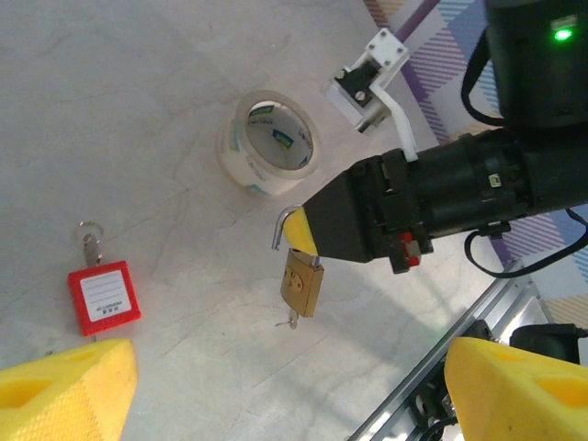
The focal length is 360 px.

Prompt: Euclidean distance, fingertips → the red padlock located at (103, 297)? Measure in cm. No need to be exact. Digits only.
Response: 21

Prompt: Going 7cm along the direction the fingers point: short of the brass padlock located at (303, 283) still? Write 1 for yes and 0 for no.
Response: 1

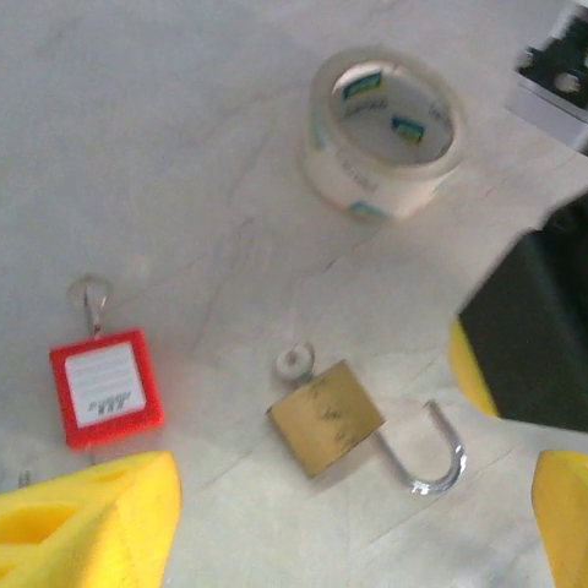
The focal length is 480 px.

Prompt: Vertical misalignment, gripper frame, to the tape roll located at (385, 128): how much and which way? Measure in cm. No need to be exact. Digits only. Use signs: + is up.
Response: +3

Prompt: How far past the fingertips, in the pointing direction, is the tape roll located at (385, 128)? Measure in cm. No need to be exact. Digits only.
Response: 29

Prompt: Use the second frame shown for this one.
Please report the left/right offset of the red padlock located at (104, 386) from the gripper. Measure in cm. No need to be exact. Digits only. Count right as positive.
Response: -11

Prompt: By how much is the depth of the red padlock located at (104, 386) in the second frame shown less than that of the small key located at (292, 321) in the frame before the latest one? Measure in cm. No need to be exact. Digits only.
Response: 14

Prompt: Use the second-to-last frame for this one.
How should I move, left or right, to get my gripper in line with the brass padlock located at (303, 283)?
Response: right

